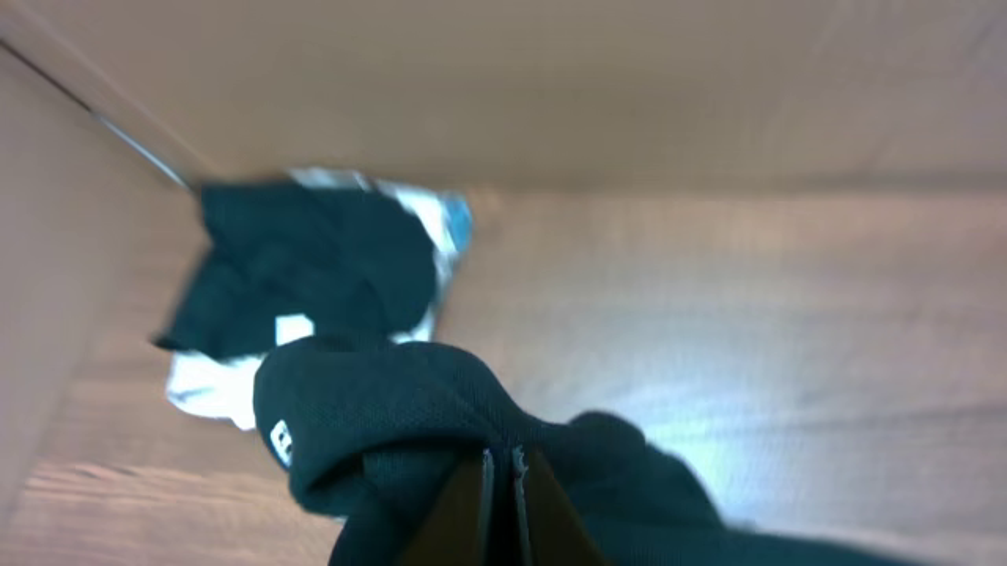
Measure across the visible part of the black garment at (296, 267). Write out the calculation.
Actual span ~ 25.8 cm
Opposite edges: (195, 273), (432, 260)
Span in the image = sqrt((432 - 195)**2 + (273 - 260)**2) = 237 px
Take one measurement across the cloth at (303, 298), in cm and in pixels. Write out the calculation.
Actual span ~ 25.6 cm
Opposite edges: (202, 267), (429, 337)
Span in the image = sqrt((429 - 202)**2 + (337 - 267)**2) = 238 px
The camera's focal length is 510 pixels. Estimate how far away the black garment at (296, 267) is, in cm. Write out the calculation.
Depth = focal length * actual span / span in the image = 510 * 25.8 / 237 = 55.5 cm
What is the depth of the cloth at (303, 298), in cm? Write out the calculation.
Depth = focal length * actual span / span in the image = 510 * 25.6 / 238 = 54.9 cm
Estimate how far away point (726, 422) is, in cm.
51.1
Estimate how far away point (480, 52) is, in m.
0.454
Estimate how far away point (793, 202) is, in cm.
61.8
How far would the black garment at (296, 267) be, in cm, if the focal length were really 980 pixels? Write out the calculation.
Depth = focal length * actual span / span in the image = 980 * 25.8 / 237 = 106.7 cm
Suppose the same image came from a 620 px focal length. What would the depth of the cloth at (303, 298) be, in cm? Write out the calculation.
Depth = focal length * actual span / span in the image = 620 * 25.6 / 238 = 66.7 cm
